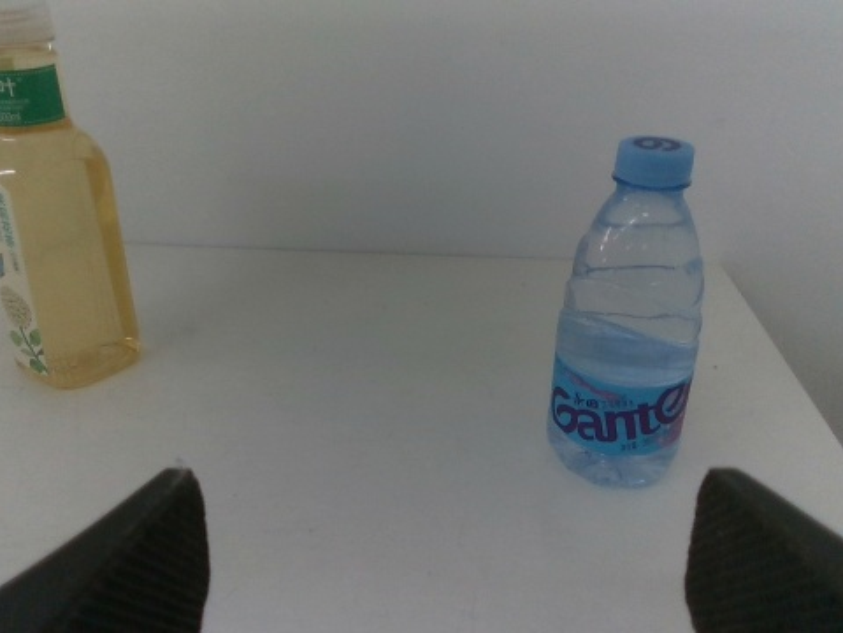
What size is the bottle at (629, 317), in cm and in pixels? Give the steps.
Physical size ≈ 16.2 cm
Edge pixels: (607, 484), (654, 137)
Apparent size = √((654 - 607)² + (484 - 137)²) = 350 px
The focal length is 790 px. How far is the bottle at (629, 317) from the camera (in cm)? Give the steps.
Distance = focal length · physical size / apparent size = 790 · 16.2 / 350 = 36.6 cm
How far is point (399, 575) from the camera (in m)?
0.33
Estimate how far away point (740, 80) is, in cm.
56.4
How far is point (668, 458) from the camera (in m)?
0.38
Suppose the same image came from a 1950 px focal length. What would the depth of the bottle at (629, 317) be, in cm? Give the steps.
Distance = focal length · physical size / apparent size = 1950 · 16.2 / 350 = 90.3 cm
